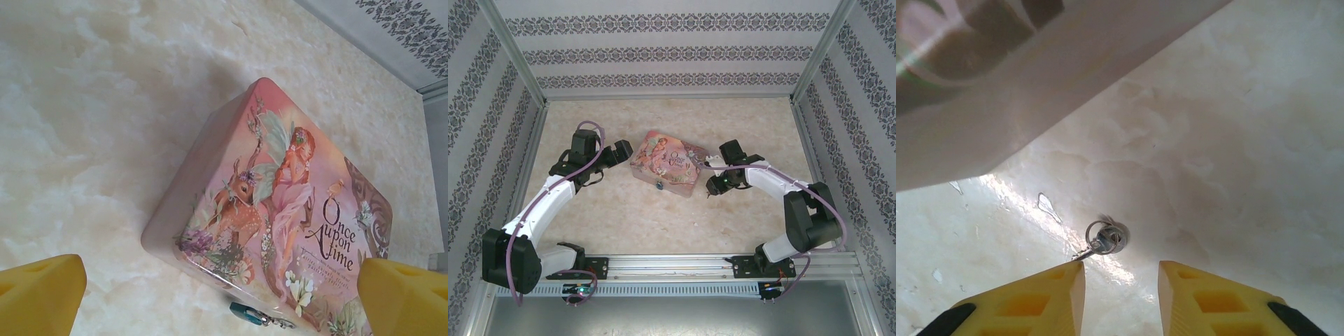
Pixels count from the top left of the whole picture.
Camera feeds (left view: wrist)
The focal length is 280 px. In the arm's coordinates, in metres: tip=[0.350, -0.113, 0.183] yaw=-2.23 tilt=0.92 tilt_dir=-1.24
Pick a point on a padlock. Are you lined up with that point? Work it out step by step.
Padlock: at (245, 313)
Going straight down, the gripper lands at: (101, 254)
Gap right in the picture: about 0.122 m
Gap up in the picture: about -0.051 m
Picture right, in the arm's axes = (cos(yaw), sin(yaw)) = (cos(-2.23), sin(-2.23)) = (-0.612, -0.790)
Picture up, in the arm's axes = (-sin(yaw), cos(yaw)) = (0.790, -0.612)
Move = gap right * picture right + gap up * picture up = 0.122 * (-0.612, -0.790) + (-0.051) * (0.790, -0.612) = (-0.115, -0.065) m
New position = tip + move = (0.350, -0.113) + (-0.115, -0.065) = (0.235, -0.178) m
Length of the move = sqrt((-0.115)^2 + (-0.065)^2) = 0.132 m
Lined up (within 0.02 m)? 0.132 >= 0.02, so no
